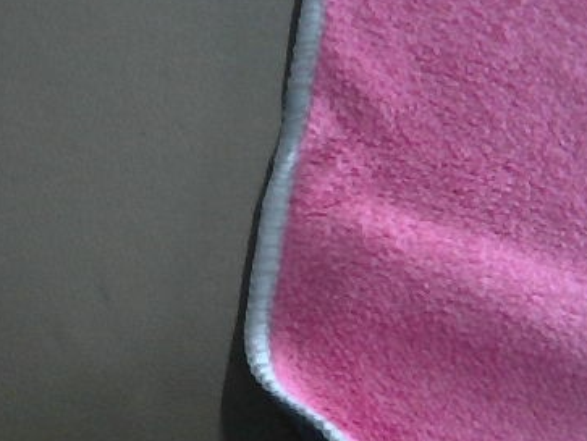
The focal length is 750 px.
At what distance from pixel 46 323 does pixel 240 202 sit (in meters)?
0.052

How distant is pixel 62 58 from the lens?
0.569 feet

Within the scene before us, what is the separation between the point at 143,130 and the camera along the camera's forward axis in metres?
0.176

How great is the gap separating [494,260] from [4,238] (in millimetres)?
115

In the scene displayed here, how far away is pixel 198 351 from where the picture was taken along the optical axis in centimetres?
17.1

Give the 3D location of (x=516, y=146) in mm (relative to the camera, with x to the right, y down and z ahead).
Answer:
(56, -19, 194)

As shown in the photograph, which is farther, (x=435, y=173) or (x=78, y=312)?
(x=435, y=173)

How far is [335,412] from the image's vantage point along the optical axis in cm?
17.4

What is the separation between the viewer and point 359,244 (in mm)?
178

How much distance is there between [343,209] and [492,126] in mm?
45

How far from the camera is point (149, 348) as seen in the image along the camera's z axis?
16.9 centimetres

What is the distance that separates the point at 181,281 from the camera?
0.173 meters

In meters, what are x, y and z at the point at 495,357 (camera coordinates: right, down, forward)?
(0.049, 0.033, 0.183)

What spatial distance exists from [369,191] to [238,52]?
0.046m

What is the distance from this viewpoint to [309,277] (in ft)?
0.578

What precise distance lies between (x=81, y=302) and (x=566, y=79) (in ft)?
0.441

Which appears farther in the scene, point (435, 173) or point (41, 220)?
point (435, 173)

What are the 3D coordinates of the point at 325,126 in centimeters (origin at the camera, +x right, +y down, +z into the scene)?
(0.8, -2.3, 18.4)

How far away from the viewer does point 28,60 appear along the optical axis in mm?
172

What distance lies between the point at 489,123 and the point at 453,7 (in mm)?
31
